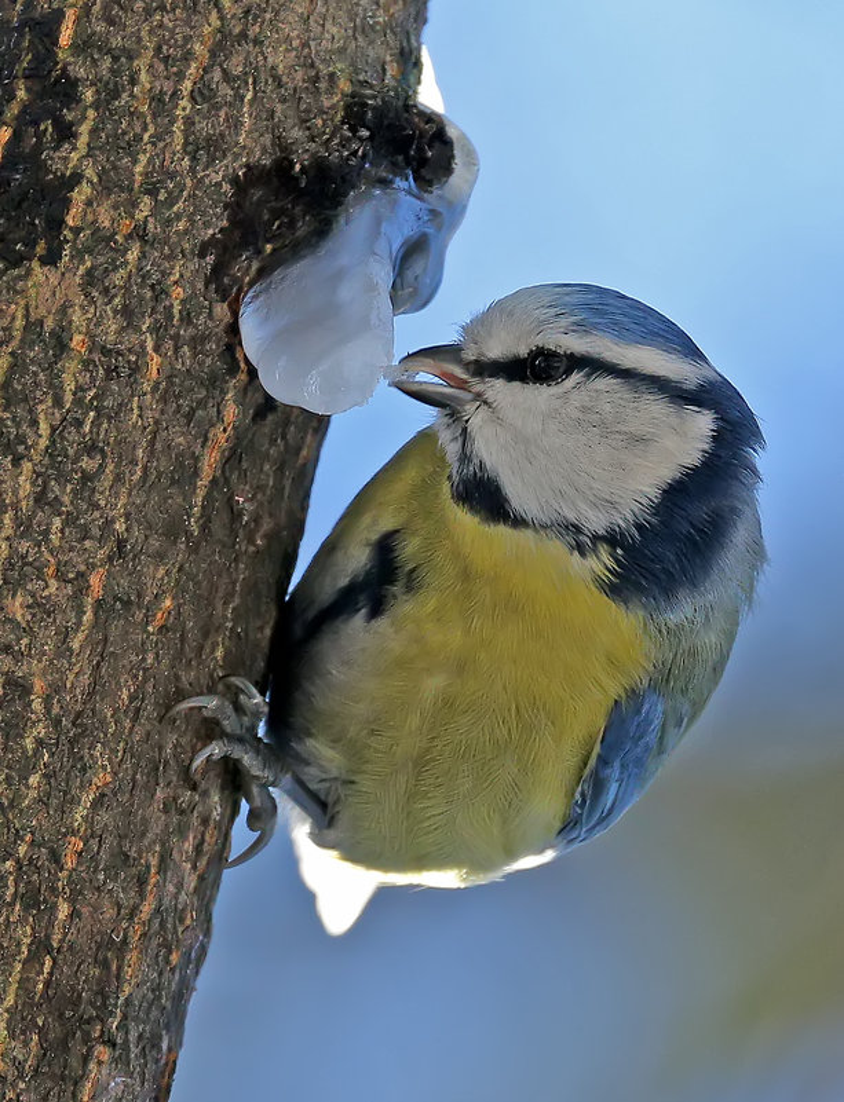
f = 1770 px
**Any idea how far the ice chunk at pixel 355,288 is from the blue tit bird at pixel 510,603 (cm)?**
The distance separating the ice chunk at pixel 355,288 and the blue tit bird at pixel 510,603 is roughly 4.1 centimetres.

**How far away from the viewer does the ice chunk at pixel 355,288 sit (cm)?**
Seen from the camera, the ice chunk at pixel 355,288 lies at a depth of 20.6 centimetres.

**check: width of the blue tit bird at pixel 510,603 < 3 centimetres? (Y/N)**
N

**Tell me the distance from the camera to the blue tit bird at pixel 510,603. (in cm)**
In this image, the depth of the blue tit bird at pixel 510,603 is roughly 21.1 centimetres.

